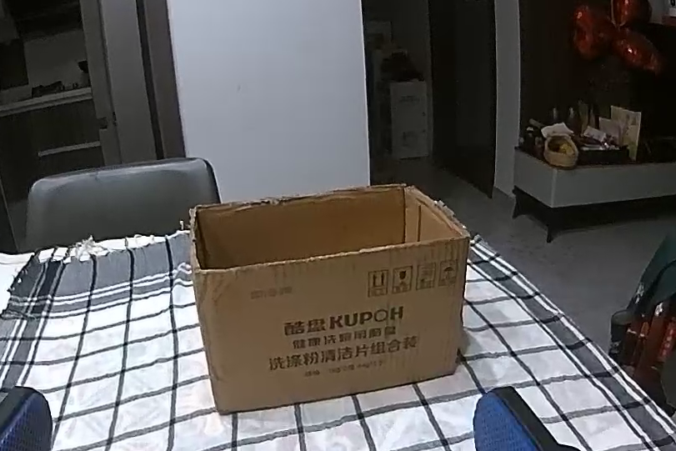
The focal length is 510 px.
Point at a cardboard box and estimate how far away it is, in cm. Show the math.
Location: (335, 293)
Edge pixels: (197, 311), (463, 281)
Size in the image = √((463 - 197)² + (311 - 281)²) = 268 px
True size ≈ 22.7 cm
Depth = focal length × true size / size in the image = 510 × 22.7 / 268 = 43.2 cm
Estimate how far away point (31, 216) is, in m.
0.895
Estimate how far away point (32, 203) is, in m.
0.898
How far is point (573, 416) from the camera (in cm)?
38.7
